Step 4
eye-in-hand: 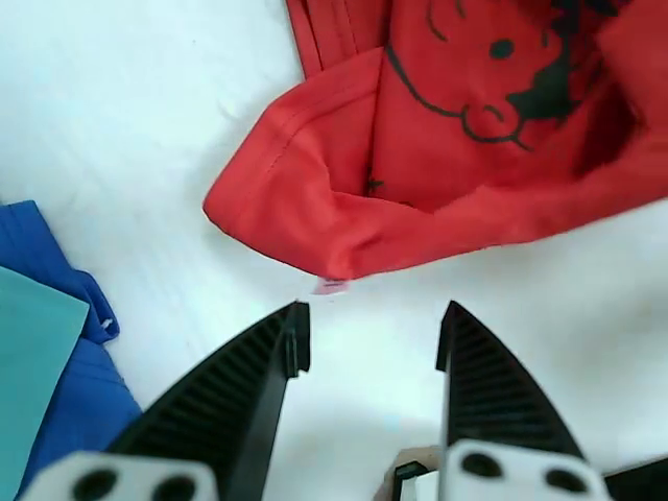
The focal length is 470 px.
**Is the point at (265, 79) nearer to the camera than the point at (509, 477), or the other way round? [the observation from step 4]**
The point at (509, 477).

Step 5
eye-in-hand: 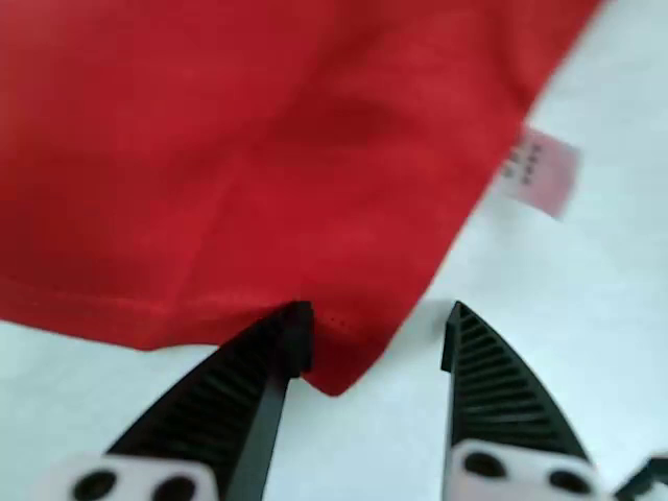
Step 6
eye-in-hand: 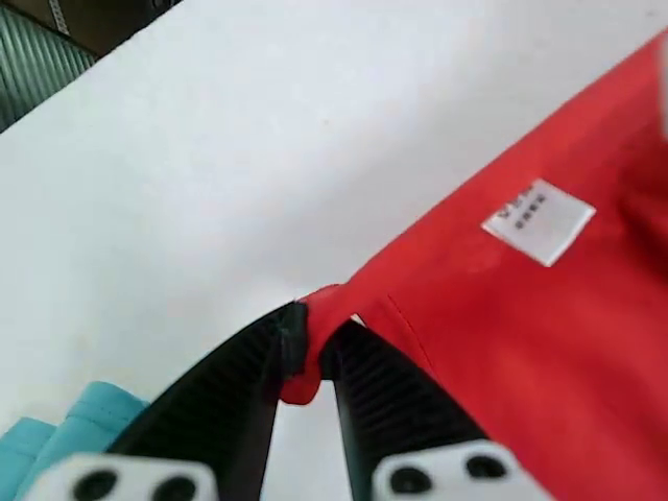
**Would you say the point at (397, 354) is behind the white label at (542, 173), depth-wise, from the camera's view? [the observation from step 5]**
Yes.

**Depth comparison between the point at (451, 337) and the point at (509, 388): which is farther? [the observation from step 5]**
The point at (451, 337).

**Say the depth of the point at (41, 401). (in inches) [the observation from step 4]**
Approximately 9.0 inches.

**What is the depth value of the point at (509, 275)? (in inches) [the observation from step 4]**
Approximately 9.8 inches.

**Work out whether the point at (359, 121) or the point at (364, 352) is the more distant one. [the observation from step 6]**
The point at (359, 121).

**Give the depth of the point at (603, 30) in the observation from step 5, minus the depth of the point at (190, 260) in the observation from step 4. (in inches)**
-6.4 inches.

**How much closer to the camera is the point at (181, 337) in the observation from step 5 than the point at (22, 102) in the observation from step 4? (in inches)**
4.6 inches.

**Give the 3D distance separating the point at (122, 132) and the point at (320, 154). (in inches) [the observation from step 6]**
Approximately 5.4 inches.

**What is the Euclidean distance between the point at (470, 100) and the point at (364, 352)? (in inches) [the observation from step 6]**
Approximately 6.7 inches.

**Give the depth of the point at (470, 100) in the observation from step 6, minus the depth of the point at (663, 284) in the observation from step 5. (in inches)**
4.4 inches.

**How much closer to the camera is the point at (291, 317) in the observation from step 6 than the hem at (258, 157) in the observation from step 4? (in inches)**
4.2 inches.

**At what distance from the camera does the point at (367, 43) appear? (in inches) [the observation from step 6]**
Approximately 10.1 inches.

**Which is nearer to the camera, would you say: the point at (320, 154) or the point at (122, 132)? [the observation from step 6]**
The point at (320, 154).

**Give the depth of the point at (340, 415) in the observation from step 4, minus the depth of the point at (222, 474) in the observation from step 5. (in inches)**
7.9 inches.

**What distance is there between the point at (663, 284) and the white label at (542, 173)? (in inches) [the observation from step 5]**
Approximately 1.9 inches.

